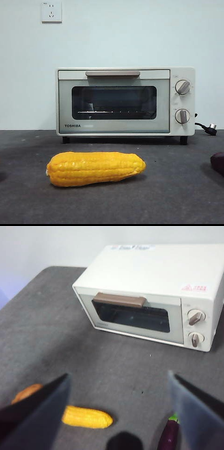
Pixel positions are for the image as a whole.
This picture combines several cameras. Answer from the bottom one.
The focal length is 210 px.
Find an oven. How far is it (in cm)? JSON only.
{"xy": [155, 296], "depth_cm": 46.1}
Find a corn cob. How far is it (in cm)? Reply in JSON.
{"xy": [86, 417], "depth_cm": 49.0}
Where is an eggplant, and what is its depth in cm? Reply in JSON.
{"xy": [170, 434], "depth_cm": 43.4}
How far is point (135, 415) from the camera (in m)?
0.503
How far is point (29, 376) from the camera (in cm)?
66.0
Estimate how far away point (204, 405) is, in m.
0.091
